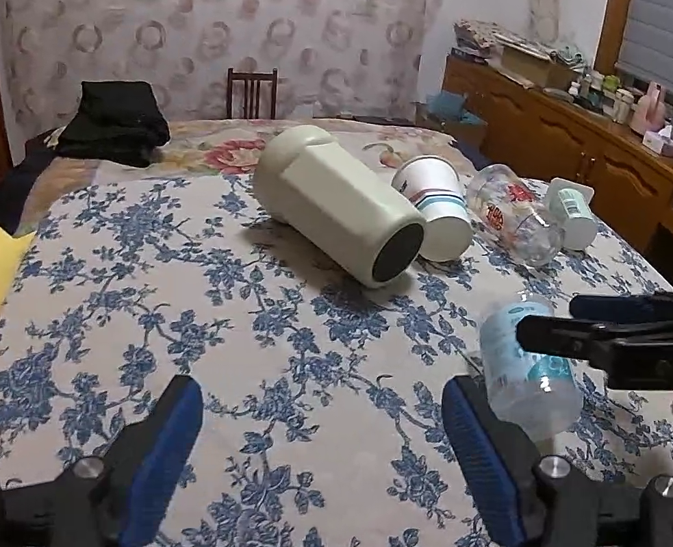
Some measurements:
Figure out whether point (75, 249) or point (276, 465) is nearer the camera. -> point (276, 465)
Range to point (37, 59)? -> 149.7 centimeters
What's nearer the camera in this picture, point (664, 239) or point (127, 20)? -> point (664, 239)
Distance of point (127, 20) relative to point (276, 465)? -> 212.6 centimeters
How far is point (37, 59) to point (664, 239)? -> 282.9 centimeters
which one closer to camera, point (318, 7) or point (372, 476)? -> point (372, 476)
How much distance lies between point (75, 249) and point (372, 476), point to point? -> 30.3 centimeters
